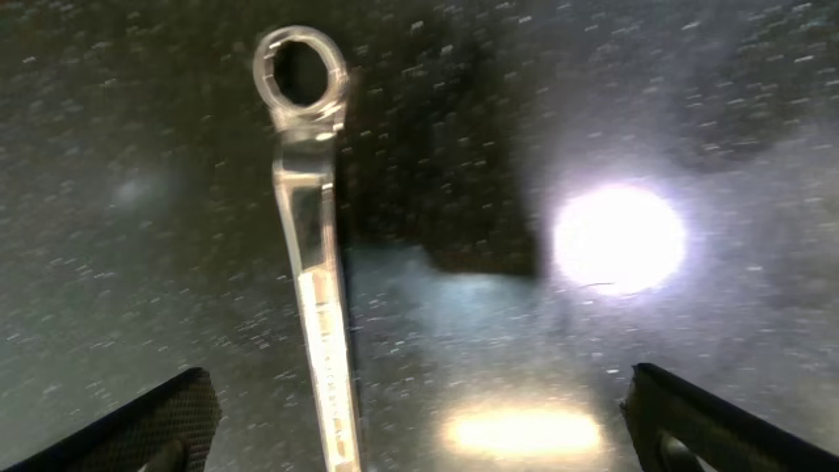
Question: For the bright glare at (616, 236), what's the left/right correction for the gripper? Use centimetres. Tell me briefly.
Answer: Approximately 5.7 cm right.

Question: How far forward until the jaws are level with the wrench at (315, 261)? Use centimetres. Tell me briefly.
Answer: 4.0 cm or so.

Question: how much do i slide the jaws over and up or down so they're lined up on the wrench at (315, 261)
Use centimetres. Answer in a sentence.
Answer: Correction is 3.2 cm left and 1.1 cm up.

Question: Along the gripper's forward direction, how far do the fingertips have left to the bright glare at (616, 236)? Use centimetres. Tell me briefly.
Answer: 4.4 cm forward.

